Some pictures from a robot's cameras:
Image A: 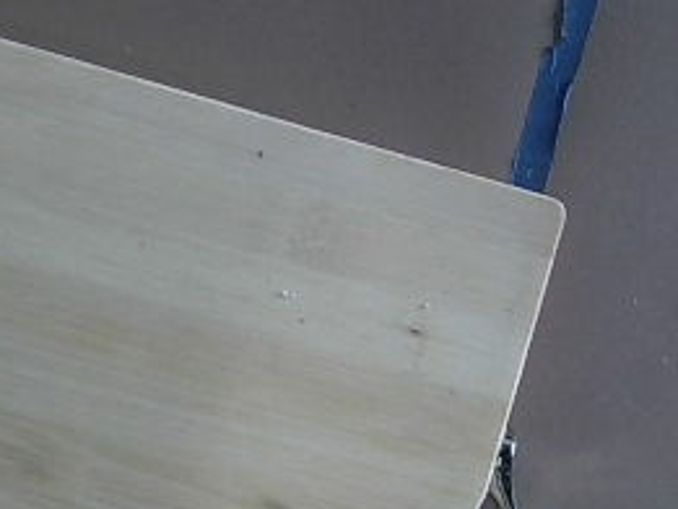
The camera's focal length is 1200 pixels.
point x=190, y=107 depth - 32.3cm
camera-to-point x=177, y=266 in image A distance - 32.1cm
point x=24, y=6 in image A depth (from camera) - 33.3cm
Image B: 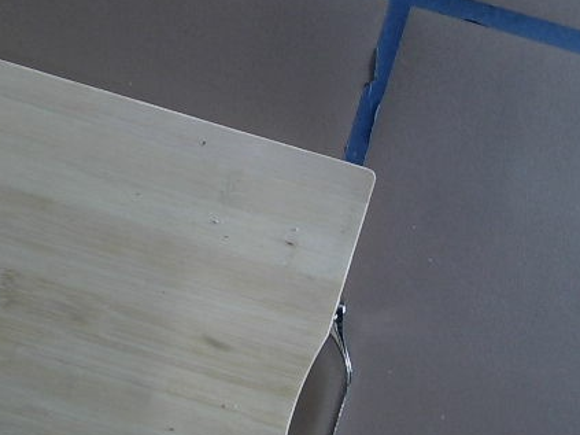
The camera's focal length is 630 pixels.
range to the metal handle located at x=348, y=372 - 31.6cm
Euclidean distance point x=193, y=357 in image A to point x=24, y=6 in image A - 10.6cm
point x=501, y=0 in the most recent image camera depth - 31.8cm
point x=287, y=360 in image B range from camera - 30.4cm
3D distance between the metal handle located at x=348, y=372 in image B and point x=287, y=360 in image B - 3.4cm
